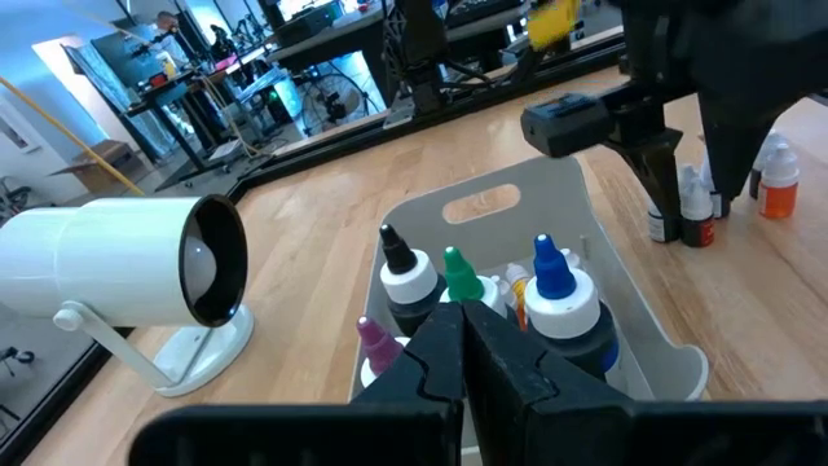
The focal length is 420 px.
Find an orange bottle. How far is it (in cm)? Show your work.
Location: (780, 172)
Endpoints: (774, 218), (784, 144)
Size in pixels = √((784 - 774)² + (218 - 144)²) = 75 px
Actual size ≈ 4.8 cm
Distance = focal length · actual size / size in pixels = 420 · 4.8 / 75 = 26.9 cm
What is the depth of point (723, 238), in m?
0.278
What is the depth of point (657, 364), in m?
0.193
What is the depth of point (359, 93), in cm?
334.7
